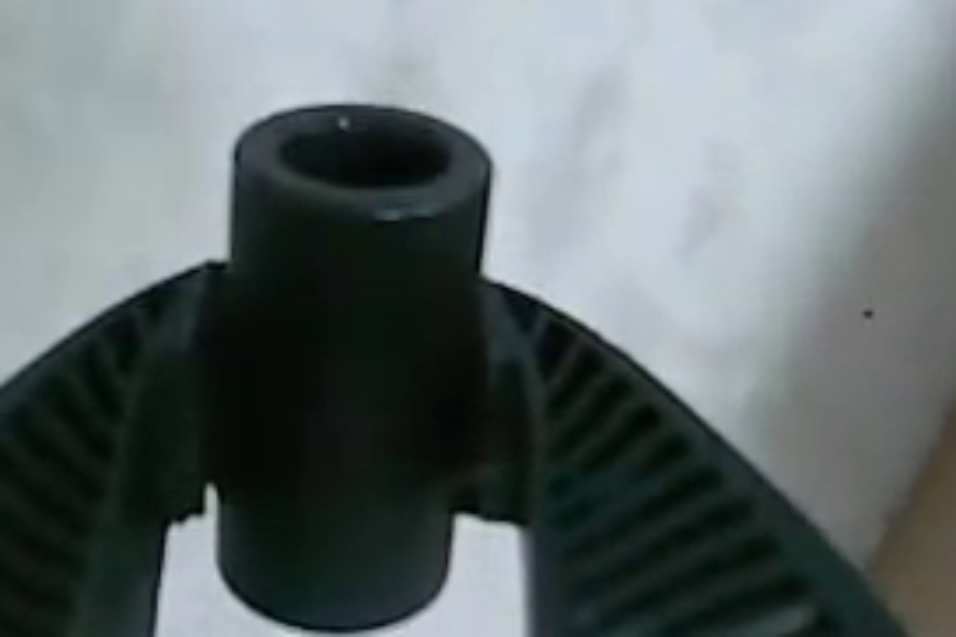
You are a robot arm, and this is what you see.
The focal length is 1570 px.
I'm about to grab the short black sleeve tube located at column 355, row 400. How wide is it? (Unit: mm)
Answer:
22 millimeters
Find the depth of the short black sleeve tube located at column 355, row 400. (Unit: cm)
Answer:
11.9 centimeters
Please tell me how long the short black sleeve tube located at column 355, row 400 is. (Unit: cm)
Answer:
4.2 centimeters
